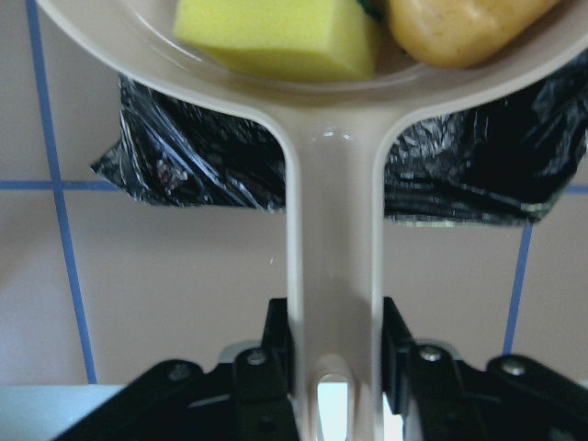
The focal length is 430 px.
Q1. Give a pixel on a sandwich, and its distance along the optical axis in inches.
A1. No sandwich in this image

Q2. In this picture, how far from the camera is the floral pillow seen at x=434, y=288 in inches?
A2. Not found

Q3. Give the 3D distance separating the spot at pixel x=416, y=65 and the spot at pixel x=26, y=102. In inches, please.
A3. About 15.3 inches

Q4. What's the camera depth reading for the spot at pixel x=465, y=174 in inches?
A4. About 13.2 inches

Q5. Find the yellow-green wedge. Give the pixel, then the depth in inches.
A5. x=275, y=36, 5.9 inches

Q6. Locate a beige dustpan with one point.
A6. x=334, y=231

